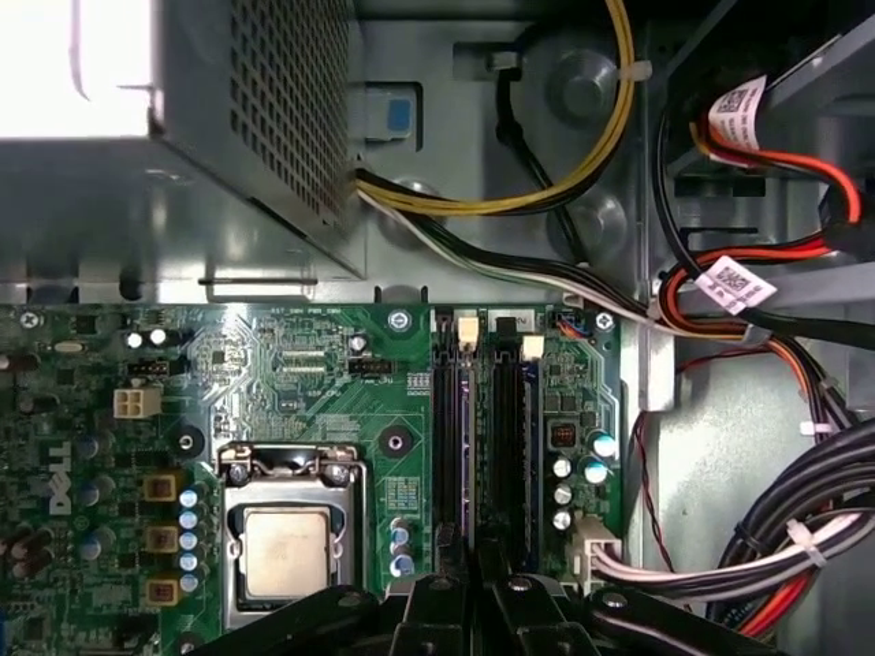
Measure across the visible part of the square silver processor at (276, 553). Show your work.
Real span ~ 3.0 cm
Opposite edges: (242, 553), (330, 553)
Apparent span = 330 - 242 = 88 px
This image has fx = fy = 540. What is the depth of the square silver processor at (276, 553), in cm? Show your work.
Distance = focal length * real span / apparent span = 540 * 3.0 / 88 = 18.4 cm
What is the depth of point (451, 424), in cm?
18.3
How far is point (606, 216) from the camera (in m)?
0.203
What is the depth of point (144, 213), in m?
0.087
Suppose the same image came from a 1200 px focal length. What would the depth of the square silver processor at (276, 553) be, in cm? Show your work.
Distance = focal length * real span / apparent span = 1200 * 3.0 / 88 = 40.9 cm
